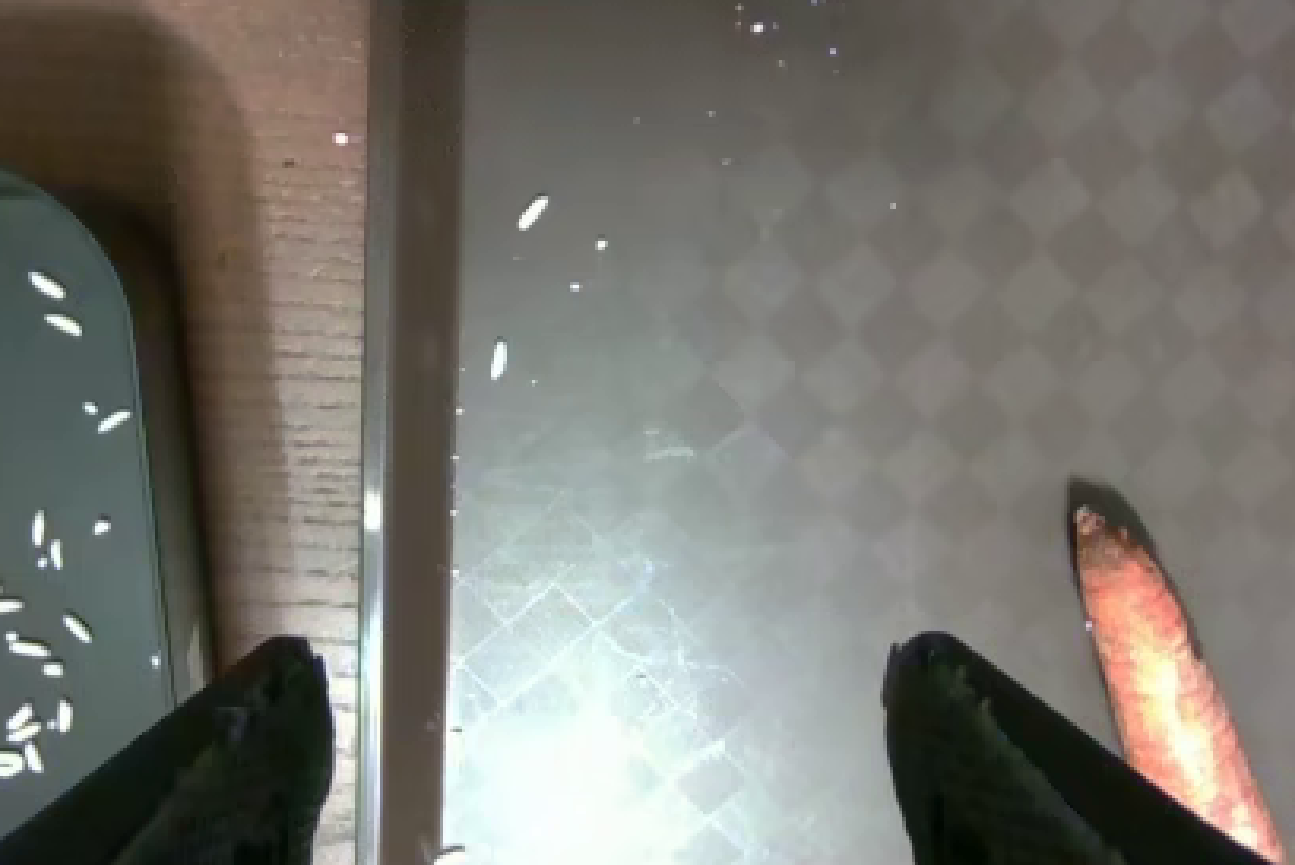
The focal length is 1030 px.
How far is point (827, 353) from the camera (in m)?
0.197
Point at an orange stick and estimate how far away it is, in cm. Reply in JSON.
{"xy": [1173, 717], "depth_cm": 19.7}
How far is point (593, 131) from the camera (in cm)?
18.4
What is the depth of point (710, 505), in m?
0.201
